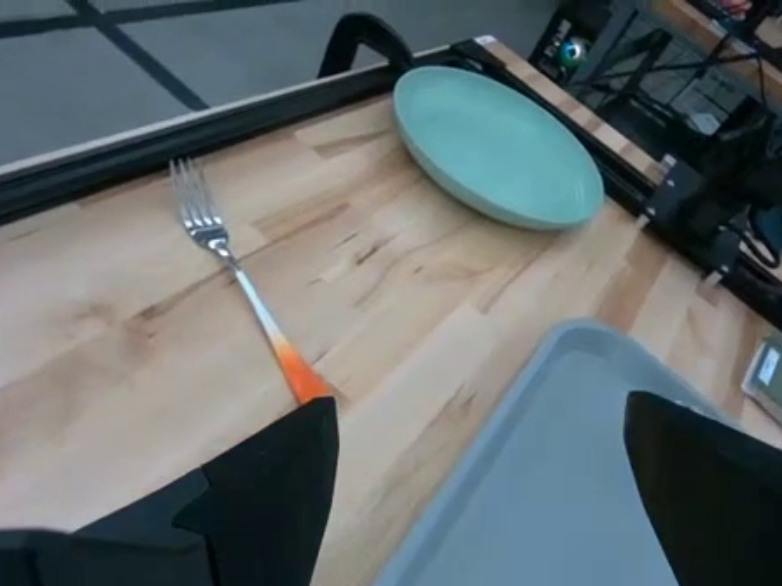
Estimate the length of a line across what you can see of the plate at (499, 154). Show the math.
Real size ~ 24.7 cm
Edges: (396, 84), (592, 215)
Size in the image = sqrt((592 - 396)**2 + (215 - 84)**2) = 236 px
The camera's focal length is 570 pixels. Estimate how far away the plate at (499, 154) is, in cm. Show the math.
Depth = focal length * real size / size in the image = 570 * 24.7 / 236 = 59.7 cm
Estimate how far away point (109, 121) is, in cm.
169.0
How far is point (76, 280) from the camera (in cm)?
33.9
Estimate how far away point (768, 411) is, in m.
0.56
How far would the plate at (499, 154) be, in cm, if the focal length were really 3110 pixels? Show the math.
Depth = focal length * real size / size in the image = 3110 * 24.7 / 236 = 325.5 cm
